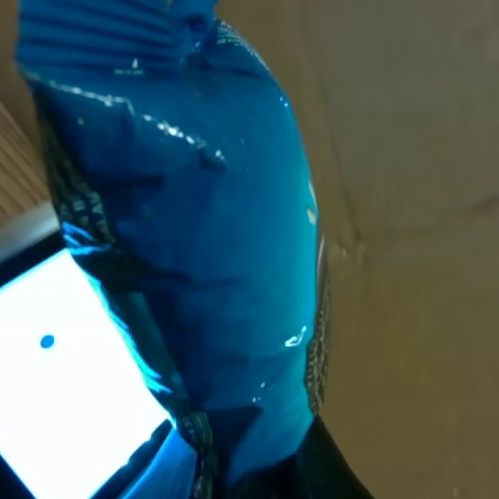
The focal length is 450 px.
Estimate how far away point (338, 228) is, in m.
0.221
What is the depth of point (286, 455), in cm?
6.5
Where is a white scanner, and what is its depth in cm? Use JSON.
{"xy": [18, 368], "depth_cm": 11.4}
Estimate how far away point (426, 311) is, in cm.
23.3
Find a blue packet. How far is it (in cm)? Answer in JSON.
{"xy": [205, 236], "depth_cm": 5.7}
